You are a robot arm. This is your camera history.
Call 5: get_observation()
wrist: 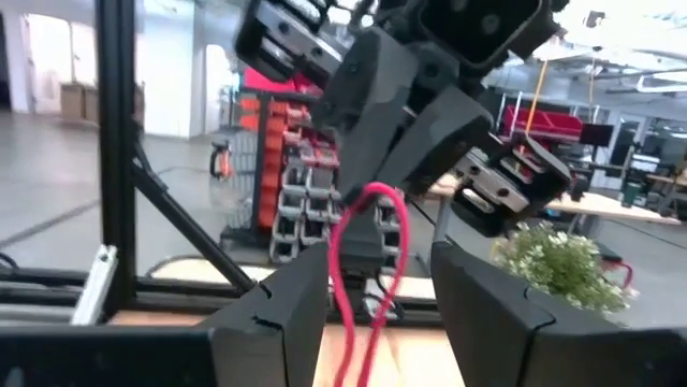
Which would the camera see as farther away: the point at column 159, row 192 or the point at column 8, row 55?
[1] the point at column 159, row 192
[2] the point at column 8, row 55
2

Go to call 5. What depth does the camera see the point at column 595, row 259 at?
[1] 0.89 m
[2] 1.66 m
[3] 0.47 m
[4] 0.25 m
3

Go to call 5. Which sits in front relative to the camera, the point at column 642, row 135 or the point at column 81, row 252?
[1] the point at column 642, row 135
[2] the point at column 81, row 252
2

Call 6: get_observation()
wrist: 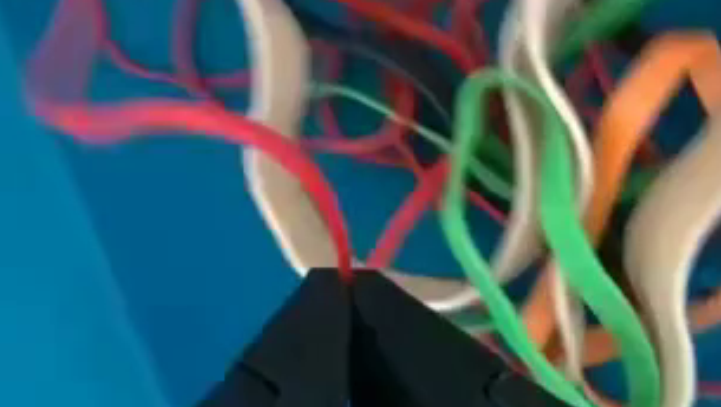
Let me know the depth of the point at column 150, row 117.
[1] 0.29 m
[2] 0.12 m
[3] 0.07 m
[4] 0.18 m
4

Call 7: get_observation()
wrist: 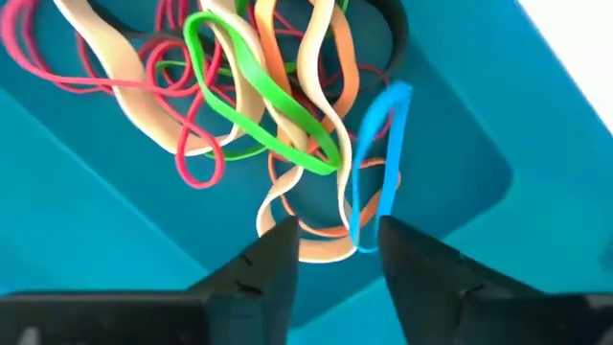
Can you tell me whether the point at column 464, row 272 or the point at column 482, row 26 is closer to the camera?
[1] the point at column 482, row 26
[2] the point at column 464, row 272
2

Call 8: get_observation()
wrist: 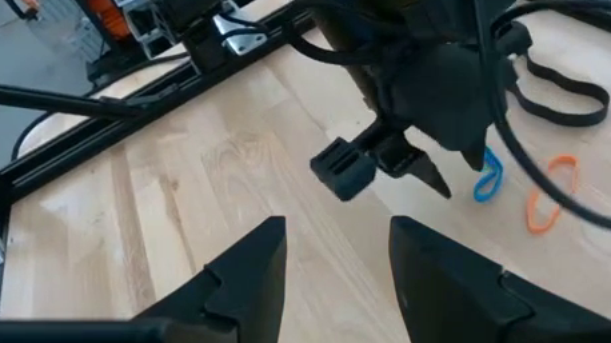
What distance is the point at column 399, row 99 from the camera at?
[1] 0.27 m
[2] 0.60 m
1

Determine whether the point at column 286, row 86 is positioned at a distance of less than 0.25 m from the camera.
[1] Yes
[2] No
2

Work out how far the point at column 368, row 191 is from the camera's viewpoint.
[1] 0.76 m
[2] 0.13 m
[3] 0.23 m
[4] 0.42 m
4

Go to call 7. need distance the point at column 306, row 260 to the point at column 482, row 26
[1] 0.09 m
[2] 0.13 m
2

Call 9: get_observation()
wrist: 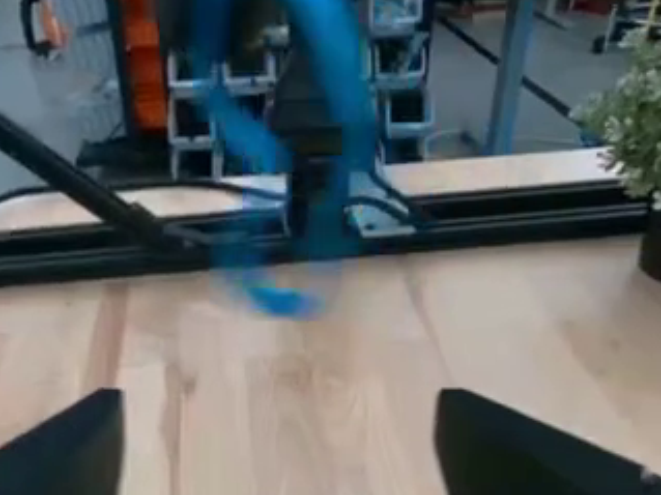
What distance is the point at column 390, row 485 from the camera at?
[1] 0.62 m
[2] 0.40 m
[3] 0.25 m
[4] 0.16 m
2

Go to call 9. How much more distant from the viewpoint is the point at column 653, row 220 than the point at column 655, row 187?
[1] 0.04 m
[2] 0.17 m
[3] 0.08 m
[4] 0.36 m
3

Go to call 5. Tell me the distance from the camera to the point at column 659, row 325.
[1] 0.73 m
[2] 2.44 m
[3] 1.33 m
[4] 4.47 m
2

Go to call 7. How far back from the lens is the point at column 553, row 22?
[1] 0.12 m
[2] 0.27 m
1

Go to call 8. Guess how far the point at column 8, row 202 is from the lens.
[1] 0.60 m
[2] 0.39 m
1

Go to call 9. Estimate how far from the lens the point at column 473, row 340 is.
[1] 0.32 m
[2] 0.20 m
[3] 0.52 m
3

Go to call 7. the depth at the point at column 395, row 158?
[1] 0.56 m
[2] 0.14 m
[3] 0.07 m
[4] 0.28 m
2

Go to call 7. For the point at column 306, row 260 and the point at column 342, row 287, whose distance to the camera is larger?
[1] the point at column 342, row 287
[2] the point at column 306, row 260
1

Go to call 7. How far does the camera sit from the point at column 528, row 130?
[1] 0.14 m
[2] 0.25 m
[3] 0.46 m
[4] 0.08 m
1

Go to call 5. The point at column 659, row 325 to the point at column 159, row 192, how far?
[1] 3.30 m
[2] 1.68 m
1

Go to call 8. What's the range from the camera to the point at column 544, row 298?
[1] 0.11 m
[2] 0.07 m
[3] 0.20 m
2

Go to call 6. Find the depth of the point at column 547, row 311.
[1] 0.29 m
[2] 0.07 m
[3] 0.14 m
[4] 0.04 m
3

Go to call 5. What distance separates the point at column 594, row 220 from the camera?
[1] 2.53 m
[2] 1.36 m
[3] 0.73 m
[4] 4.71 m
1

